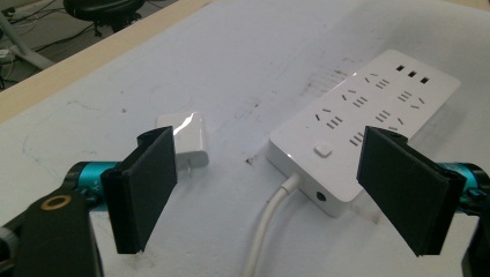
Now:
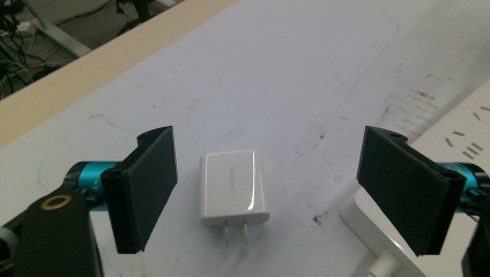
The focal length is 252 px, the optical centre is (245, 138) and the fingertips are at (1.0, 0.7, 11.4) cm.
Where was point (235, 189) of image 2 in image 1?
[180, 137]
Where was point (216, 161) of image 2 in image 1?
[165, 120]
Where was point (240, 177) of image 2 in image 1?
[184, 129]
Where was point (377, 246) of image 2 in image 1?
[289, 171]
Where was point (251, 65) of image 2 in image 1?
[203, 58]
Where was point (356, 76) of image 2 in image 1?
[287, 62]
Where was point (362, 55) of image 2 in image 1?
[293, 47]
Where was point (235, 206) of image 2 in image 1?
[179, 148]
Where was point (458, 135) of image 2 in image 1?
[351, 92]
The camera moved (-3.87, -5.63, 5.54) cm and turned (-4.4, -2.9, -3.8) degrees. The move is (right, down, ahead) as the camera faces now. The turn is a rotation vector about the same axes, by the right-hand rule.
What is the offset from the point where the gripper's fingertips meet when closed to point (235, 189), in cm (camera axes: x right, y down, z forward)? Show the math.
Same point in image 1: (180, 137)
Lens distortion: small
With the camera's turn undone = (180, 137) rotated by (4.4, 2.9, 3.8) degrees = (194, 114)
Parallax in y = 114 - 189 = -75 px
Pixels from centre = 114 - 138 = -24 px
Depth = (focal length * move down - pixels from centre * move ahead) / parallax = (252 * (-5.63) - (-24) * 5.54) / (-75) = (-1418.76 - (-132.96)) / (-75) = -1285.8 / (-75) = 17.1 cm
Right of the camera = (x - centre x) * depth / focal length = (235 - 245) * 17.1 / 252 = -0.7 cm
Down from the camera = (y - centre y) * depth / focal length = (189 - 138) * 17.1 / 252 = 3.5 cm
From the fingertips = (right, down, depth) - fingertips = (-0.7, 3.5, 17.1) - (1.0, 0.7, 11.4) = (-1.7, 2.8, 5.7) cm
Between the fingers? no
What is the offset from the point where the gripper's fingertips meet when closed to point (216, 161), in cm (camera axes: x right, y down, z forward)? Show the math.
Same point in image 1: (165, 120)
Lens distortion: small
With the camera's turn undone = (165, 120) rotated by (4.4, 2.9, 3.8) degrees = (180, 96)
Parallax in y = 96 - 161 = -65 px
Pixels from centre = 96 - 138 = -42 px
Depth = (focal length * move down - pixels from centre * move ahead) / parallax = (252 * (-5.63) - (-42) * 5.54) / (-65) = (-1418.76 - (-232.68)) / (-65) = -1186.08 / (-65) = 18.2 cm
Right of the camera = (x - centre x) * depth / focal length = (216 - 245) * 18.2 / 252 = -2.1 cm
Down from the camera = (y - centre y) * depth / focal length = (161 - 138) * 18.2 / 252 = 1.7 cm
From the fingertips = (right, down, depth) - fingertips = (-2.1, 1.7, 18.2) - (1.0, 0.7, 11.4) = (-3.1, 1.0, 6.8) cm
Between the fingers? no
